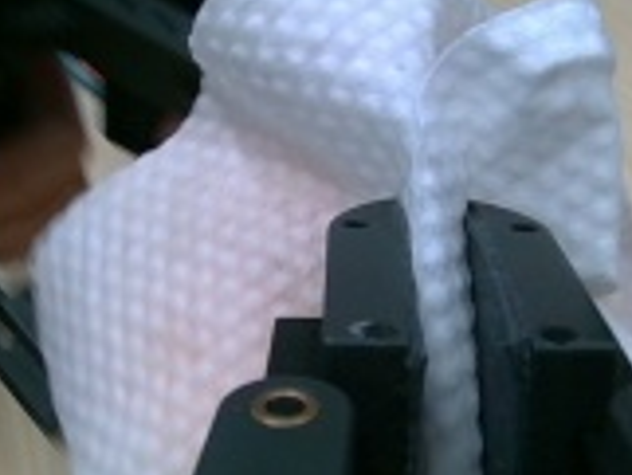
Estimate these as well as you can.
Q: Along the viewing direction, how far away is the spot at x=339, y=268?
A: 0.086m
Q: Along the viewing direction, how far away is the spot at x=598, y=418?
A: 0.071m
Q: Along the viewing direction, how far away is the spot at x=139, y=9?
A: 0.171m
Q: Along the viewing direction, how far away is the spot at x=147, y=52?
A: 0.172m
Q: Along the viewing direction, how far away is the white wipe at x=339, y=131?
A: 0.111m
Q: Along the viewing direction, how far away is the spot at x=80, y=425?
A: 0.116m
